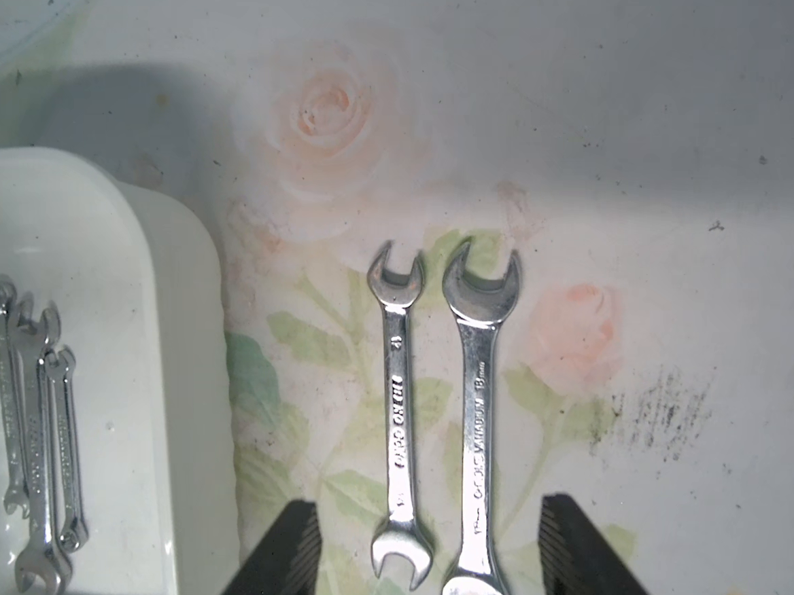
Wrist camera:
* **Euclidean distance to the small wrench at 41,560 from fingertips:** 27.5 cm
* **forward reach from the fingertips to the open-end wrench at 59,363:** 13.0 cm
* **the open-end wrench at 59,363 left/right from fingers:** 19.2 cm to the left
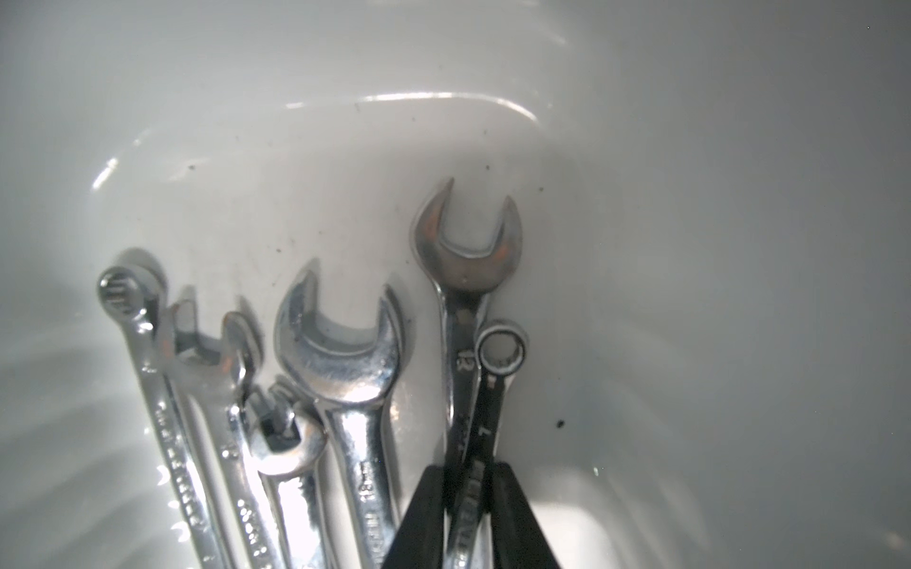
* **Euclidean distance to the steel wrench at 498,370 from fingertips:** 3.4 cm
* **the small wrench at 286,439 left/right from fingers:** 5.2 cm to the left
